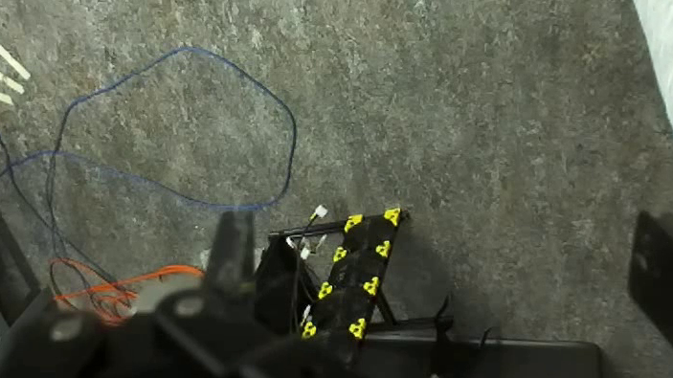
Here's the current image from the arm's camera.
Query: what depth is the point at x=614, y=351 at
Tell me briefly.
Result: 1.77 m, roughly.
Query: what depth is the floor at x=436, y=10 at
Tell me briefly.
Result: 1.40 m, roughly.
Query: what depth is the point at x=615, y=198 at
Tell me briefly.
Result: 1.52 m, roughly.
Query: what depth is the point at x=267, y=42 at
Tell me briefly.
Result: 1.55 m, roughly.
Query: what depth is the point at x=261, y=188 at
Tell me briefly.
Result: 1.80 m, roughly.
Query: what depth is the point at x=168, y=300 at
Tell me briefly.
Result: 0.12 m, roughly.
